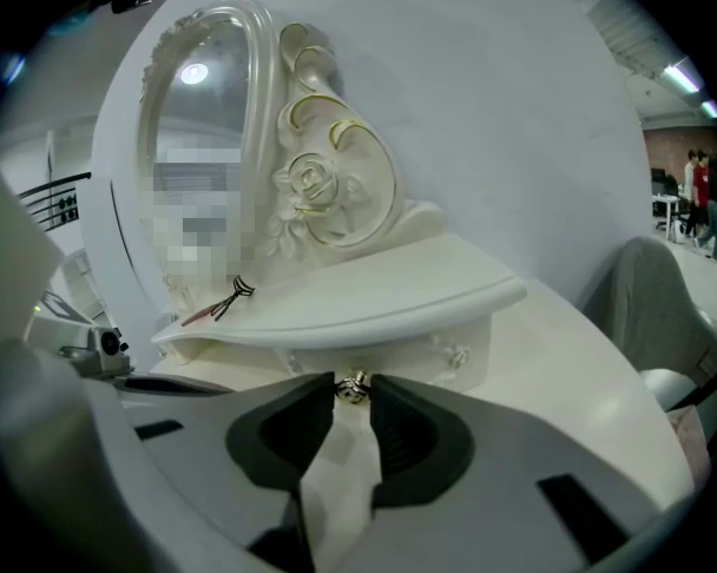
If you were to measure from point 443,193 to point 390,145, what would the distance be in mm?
85

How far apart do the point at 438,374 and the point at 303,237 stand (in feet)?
0.66

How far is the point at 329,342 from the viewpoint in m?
0.08

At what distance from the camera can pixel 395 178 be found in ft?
0.51

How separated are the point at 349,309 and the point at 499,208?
21.7cm

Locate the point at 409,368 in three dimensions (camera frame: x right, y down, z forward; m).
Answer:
(0.033, 0.053, 0.107)

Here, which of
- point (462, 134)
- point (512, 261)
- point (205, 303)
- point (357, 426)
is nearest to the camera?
point (357, 426)

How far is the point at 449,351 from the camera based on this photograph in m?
0.10

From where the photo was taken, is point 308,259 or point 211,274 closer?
point 308,259

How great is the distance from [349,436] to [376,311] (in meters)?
0.11

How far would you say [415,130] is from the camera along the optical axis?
0.16m

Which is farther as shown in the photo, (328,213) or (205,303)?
(205,303)

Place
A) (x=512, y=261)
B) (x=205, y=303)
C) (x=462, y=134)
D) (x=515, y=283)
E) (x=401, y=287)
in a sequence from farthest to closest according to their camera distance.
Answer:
(x=205, y=303), (x=512, y=261), (x=462, y=134), (x=401, y=287), (x=515, y=283)

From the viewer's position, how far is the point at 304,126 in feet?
0.50

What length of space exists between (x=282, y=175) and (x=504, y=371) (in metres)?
0.30

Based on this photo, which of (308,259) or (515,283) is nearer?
(515,283)

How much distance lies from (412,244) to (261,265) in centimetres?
21.8

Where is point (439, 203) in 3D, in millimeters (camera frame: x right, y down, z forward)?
(95, -98, 188)

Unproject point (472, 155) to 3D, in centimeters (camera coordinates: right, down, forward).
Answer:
(13.1, -15.0, 15.6)

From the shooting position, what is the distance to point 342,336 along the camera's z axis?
81mm

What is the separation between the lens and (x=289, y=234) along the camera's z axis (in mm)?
215

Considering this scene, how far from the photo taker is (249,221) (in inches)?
8.30

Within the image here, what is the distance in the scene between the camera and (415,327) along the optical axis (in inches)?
2.83
